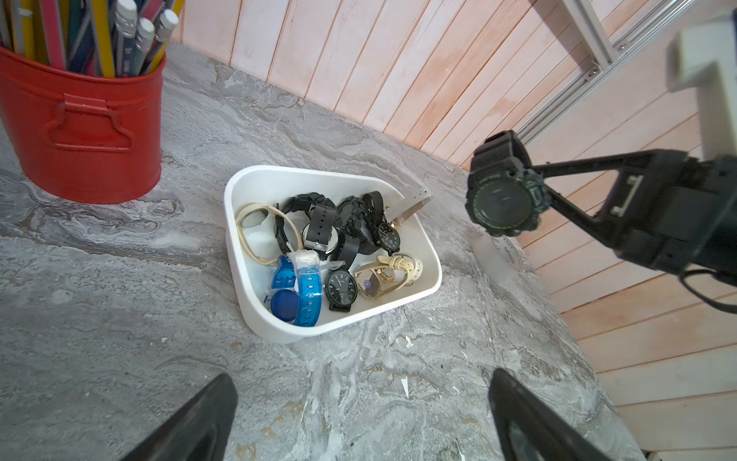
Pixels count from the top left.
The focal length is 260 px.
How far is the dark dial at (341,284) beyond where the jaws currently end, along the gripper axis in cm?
about 17.7 cm
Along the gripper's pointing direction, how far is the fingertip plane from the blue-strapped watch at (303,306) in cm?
about 9.2 cm
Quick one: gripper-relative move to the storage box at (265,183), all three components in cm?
9.8 cm to the left, 1.4 cm up, 19.4 cm forward
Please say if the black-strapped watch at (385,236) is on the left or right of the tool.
right
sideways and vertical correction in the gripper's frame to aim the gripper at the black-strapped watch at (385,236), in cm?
3.1 cm to the right, 6.7 cm down
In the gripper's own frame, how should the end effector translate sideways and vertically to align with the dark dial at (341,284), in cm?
2.3 cm to the left, 9.1 cm down
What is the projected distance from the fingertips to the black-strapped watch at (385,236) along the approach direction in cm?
about 24.3 cm
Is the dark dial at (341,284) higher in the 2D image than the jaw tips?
yes
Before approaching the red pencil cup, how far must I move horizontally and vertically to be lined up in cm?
18.1 cm to the left, 7.3 cm up
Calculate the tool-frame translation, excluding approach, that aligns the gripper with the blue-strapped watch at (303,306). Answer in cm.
4.5 cm to the left, 4.7 cm down
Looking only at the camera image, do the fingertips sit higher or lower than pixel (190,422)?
higher
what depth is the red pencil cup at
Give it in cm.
about 16.8 cm
